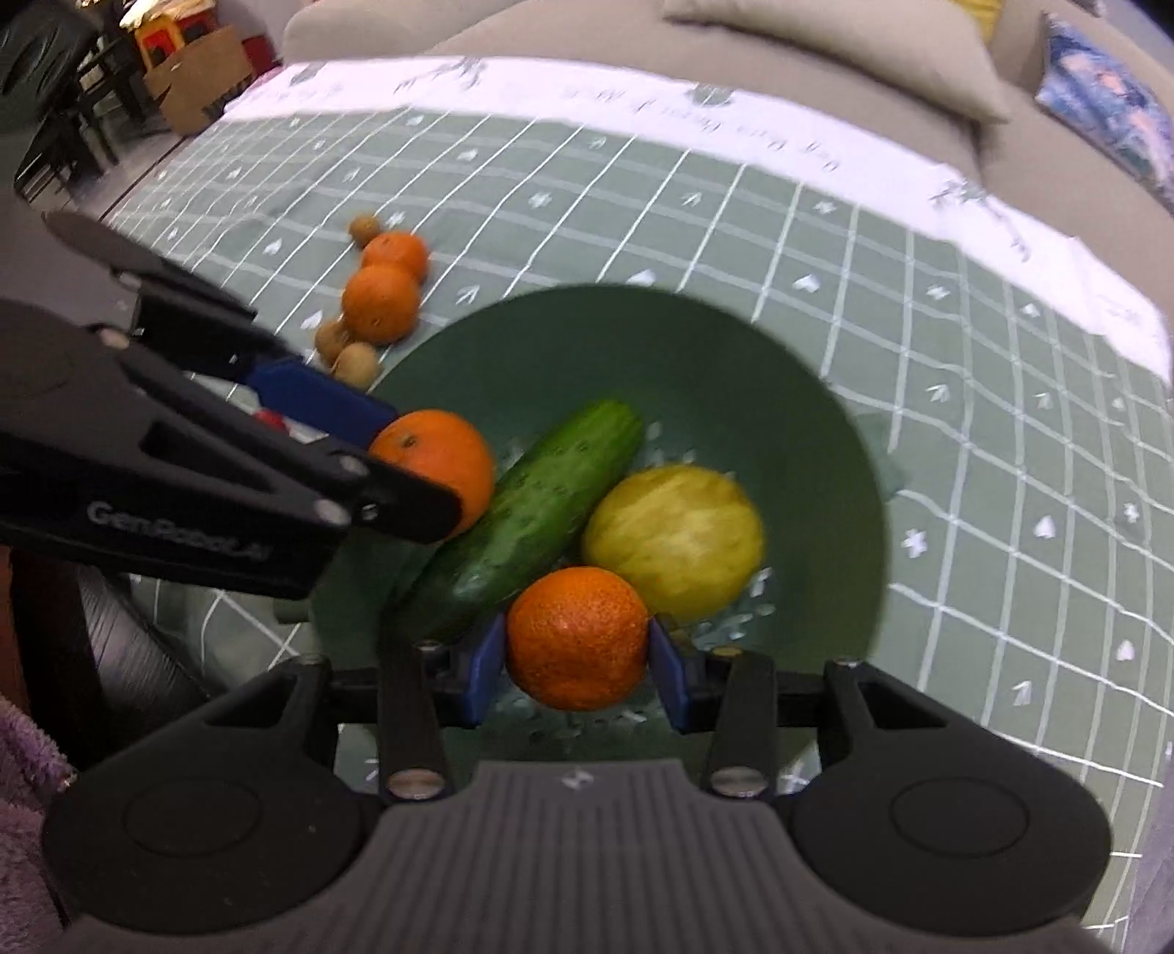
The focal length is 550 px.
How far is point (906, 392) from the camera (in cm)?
27.3
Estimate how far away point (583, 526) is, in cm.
21.4
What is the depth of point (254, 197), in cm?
39.1
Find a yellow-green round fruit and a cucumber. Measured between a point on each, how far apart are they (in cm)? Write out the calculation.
Yellow-green round fruit: at (679, 531), depth ~ 18.6 cm
Cucumber: at (544, 501), depth ~ 20.3 cm
Offset in the image plane ~ 4.8 cm
Depth offset = 20.3 - 18.6 = 1.7 cm
Total distance = sqrt(offset in the image plane**2 + depth offset**2) = sqrt(4.8**2 + 1.7**2) = 5.1 cm
